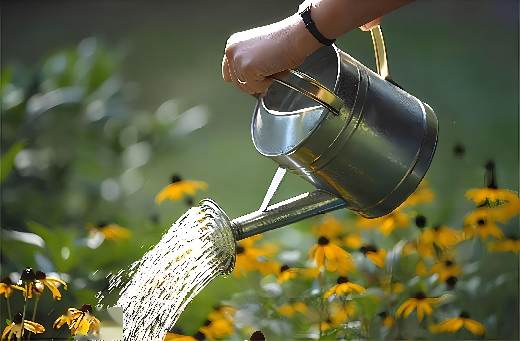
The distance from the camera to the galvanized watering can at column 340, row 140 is 67 cm.
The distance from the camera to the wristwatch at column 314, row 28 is 61 cm.
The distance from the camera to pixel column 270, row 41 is 63 cm.
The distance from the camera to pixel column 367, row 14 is 59 cm.
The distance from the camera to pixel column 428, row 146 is 71 cm.
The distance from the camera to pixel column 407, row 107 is 72 cm.
